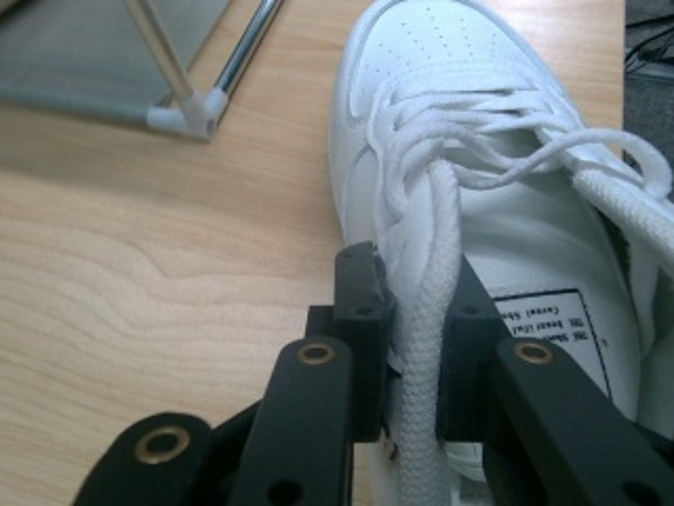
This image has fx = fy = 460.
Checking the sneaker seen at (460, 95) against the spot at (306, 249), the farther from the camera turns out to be the spot at (306, 249).
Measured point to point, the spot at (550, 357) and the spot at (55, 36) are 0.35 m apart.
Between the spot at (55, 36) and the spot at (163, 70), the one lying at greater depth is the spot at (55, 36).
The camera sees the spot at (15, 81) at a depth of 0.28 m.
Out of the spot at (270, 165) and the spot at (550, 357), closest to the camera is the spot at (550, 357).
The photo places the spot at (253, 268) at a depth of 0.21 m.
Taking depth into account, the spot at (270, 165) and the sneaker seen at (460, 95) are 0.12 m apart.
